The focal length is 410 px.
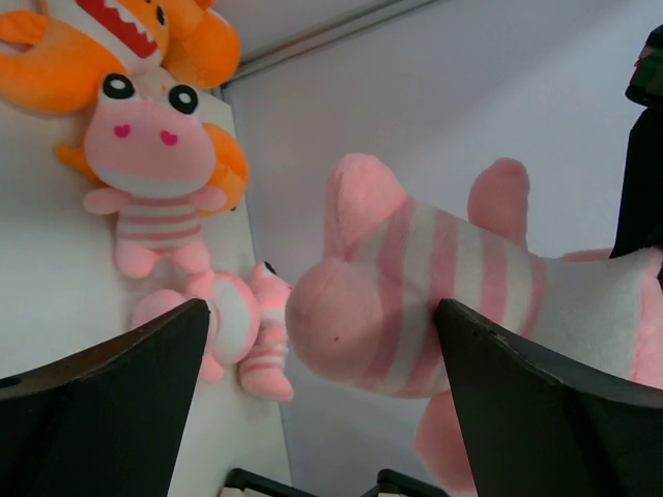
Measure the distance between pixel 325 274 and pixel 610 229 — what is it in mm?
539

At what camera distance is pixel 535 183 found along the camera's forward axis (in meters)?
0.564

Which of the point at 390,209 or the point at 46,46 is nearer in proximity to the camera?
the point at 390,209

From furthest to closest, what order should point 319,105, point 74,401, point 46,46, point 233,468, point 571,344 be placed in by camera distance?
point 319,105 → point 233,468 → point 46,46 → point 571,344 → point 74,401

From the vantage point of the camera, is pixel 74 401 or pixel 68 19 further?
pixel 68 19

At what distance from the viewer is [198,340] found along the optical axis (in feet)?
0.449

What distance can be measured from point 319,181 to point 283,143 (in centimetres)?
9.9

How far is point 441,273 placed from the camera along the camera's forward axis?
0.475 ft

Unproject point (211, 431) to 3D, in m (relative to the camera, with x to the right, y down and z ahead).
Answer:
(-0.153, 0.230, 0.517)

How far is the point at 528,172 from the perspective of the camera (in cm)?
56.7

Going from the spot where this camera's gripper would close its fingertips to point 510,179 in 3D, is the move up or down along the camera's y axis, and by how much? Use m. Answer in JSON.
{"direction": "up", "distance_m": 0.049}

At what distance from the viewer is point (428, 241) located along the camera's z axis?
148 mm

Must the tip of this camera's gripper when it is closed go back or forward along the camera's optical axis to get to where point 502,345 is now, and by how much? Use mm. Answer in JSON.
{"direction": "back", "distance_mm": 51}

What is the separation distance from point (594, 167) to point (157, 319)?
0.595 meters

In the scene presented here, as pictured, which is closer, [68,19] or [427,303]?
[427,303]

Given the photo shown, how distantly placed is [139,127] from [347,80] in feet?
1.299

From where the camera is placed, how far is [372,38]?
64.7 cm

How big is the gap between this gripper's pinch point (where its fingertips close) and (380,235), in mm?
34

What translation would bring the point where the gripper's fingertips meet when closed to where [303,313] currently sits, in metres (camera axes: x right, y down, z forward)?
(-0.006, 0.001, -0.011)

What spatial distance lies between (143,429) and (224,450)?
19.48 inches

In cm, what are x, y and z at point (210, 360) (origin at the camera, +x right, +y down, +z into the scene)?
(-14.0, 12.7, 47.1)

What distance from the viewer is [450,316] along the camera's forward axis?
13.3 cm

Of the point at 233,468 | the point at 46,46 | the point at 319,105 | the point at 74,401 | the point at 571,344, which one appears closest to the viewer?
the point at 74,401

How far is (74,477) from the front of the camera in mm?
72

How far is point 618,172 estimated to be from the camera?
526mm

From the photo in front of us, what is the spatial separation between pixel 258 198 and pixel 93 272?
14.13 inches

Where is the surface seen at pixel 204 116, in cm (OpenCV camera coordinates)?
(-19.8, -21.1, 63.0)
